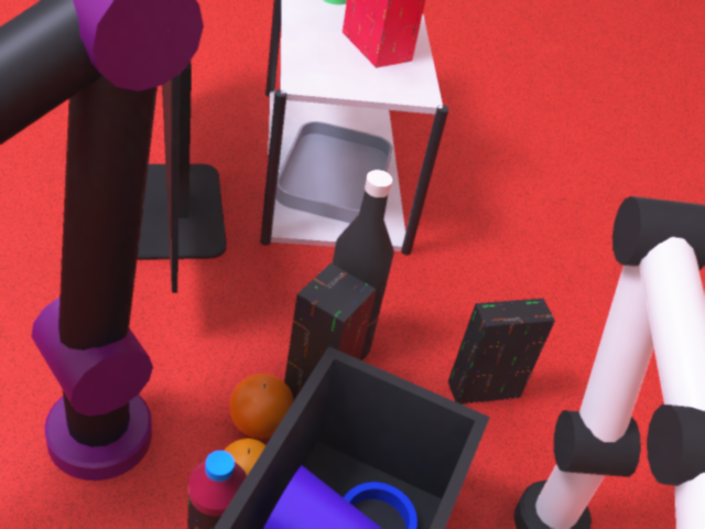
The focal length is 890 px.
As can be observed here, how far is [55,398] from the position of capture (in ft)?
3.691

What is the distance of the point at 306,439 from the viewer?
1.052m

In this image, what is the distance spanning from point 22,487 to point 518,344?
62.6 cm

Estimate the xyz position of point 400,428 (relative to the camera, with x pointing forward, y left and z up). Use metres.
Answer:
(1.045, -0.056, -0.193)

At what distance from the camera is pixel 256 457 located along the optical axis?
3.391 ft

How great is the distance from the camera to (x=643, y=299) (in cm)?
86.9

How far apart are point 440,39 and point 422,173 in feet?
2.341

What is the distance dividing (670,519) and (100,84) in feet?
2.854

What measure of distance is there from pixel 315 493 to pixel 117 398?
245 mm

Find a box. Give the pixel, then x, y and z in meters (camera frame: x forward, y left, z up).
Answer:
[499, 349], at (1.139, -0.189, -0.110)

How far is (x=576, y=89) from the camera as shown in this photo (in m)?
1.844

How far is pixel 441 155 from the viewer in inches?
63.43

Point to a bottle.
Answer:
(213, 489)

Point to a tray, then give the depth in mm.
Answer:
[331,170], 1513 mm

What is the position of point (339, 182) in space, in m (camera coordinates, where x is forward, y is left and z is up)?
(1.493, 0.021, 0.138)

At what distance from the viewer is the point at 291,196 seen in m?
1.416

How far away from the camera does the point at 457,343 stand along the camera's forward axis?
1.291 meters

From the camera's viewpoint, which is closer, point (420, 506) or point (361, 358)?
point (420, 506)

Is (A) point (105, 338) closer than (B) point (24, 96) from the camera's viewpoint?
No

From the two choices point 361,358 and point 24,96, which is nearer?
point 24,96
